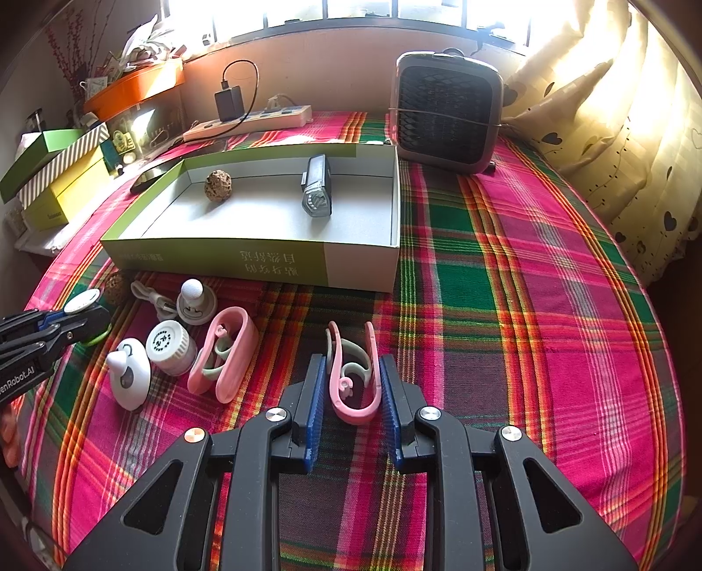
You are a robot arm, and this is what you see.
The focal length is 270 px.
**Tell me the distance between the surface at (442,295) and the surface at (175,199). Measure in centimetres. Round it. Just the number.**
29

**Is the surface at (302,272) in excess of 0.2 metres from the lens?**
no

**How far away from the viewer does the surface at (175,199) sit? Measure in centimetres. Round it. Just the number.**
25

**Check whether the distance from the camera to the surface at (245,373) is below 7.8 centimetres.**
no

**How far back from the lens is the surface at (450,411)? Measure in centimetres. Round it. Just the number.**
11

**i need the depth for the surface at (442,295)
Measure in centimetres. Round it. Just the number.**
16

